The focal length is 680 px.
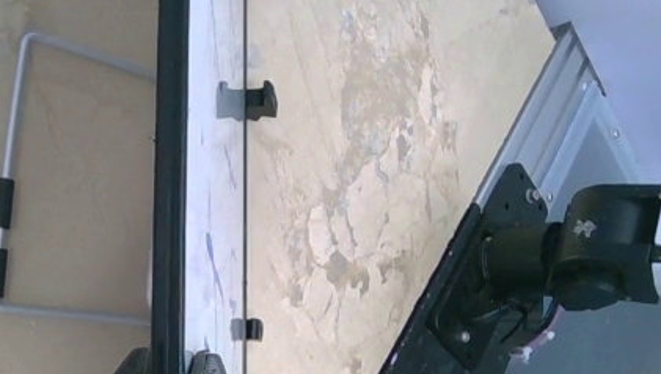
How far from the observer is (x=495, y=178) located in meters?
0.67

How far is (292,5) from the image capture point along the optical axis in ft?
1.68

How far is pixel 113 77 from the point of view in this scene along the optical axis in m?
0.40

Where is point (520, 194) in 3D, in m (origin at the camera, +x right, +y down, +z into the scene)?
(0.177, 0.009, 0.688)

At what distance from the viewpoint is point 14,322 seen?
1.094 ft

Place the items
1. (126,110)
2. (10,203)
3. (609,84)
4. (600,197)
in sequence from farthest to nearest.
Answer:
(609,84) → (600,197) → (126,110) → (10,203)

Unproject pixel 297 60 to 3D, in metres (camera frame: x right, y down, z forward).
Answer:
(-0.026, -0.092, 0.508)

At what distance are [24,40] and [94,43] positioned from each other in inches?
1.75

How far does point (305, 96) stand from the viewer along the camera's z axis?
1.672 feet

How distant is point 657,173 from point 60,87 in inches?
28.78

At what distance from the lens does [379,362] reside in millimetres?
534

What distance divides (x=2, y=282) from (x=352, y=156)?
0.29 m

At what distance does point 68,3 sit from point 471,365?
440mm

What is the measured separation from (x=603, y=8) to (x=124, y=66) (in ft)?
1.79

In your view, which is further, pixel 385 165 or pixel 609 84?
pixel 609 84

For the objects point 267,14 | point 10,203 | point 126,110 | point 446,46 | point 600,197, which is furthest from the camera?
point 446,46

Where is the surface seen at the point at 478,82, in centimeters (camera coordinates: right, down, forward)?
(13.2, -9.5, 67.1)

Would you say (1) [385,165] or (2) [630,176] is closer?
(1) [385,165]

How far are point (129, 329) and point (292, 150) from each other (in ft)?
0.60

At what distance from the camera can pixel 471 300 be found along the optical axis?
0.61 m

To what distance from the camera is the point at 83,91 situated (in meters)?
0.38

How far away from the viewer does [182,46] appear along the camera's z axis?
5.15 inches

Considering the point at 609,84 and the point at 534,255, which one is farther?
the point at 609,84
